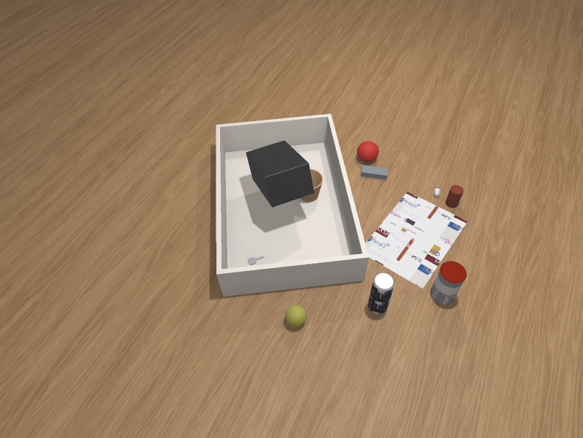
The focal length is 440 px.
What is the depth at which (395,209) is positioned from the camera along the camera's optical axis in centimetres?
140.1

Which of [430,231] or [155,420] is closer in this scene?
[155,420]

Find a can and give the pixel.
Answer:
(448,282)

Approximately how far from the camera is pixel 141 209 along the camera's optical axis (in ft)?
4.703

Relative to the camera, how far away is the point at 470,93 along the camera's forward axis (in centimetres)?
176.2

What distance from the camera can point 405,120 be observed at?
1669mm

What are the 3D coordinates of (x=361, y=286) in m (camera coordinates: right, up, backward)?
(0.196, -0.190, -1.231)

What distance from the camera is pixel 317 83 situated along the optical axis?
6.021ft

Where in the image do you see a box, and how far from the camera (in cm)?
[280,173], 120.9 cm

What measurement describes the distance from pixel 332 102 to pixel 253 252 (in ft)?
2.524

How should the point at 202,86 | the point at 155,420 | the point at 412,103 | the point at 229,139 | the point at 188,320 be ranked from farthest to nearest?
1. the point at 202,86
2. the point at 412,103
3. the point at 229,139
4. the point at 188,320
5. the point at 155,420

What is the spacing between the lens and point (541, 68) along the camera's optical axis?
1852mm

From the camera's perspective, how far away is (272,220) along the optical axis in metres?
1.386

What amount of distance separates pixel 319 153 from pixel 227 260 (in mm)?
538

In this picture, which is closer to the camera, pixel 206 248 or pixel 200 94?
pixel 206 248

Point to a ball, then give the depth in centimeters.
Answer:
(296, 315), 112.3 centimeters

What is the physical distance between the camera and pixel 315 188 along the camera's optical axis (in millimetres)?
1363

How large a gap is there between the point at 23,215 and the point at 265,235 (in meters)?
0.805

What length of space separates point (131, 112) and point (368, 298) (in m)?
1.200

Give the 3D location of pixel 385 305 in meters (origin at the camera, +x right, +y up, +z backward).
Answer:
(0.246, -0.225, -1.140)
